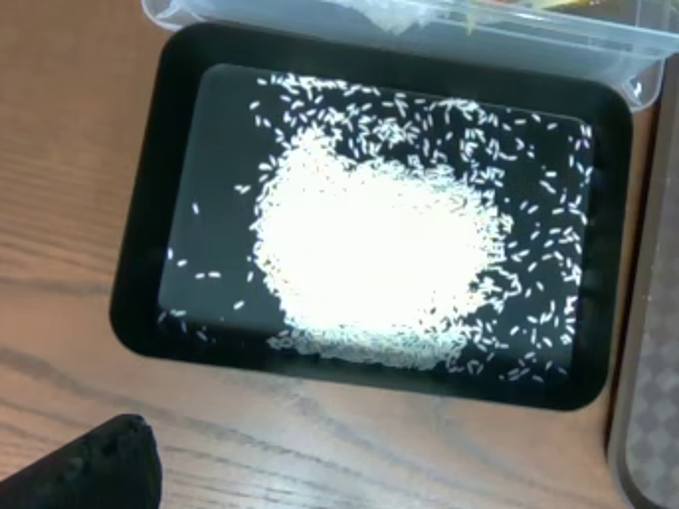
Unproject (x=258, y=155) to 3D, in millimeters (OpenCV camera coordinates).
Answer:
(-48, -61, 402)

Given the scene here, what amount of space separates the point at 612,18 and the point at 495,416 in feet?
0.848

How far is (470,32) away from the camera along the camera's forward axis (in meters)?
0.321

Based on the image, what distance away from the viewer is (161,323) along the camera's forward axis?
40.0 centimetres

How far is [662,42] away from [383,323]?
0.217m

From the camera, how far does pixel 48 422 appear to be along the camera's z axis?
15.82 inches

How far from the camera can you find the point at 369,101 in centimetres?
39.8

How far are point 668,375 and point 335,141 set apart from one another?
24.8cm

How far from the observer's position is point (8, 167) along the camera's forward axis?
416 millimetres

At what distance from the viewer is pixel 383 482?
1.255 ft

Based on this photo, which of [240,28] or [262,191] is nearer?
[240,28]

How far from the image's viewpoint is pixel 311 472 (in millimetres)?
387

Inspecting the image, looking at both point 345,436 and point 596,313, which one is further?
point 345,436

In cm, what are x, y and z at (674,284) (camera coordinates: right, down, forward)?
(20.6, 1.9, 37.3)

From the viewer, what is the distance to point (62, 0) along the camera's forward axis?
42.4 centimetres

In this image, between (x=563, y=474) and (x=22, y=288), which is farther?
(x=22, y=288)

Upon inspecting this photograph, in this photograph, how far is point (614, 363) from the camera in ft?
1.234

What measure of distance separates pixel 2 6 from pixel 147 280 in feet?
0.657

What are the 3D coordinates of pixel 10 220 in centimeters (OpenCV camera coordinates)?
(-19.3, -2.1, 41.3)

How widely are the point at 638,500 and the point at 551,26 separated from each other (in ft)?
0.904

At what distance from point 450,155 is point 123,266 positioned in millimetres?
198
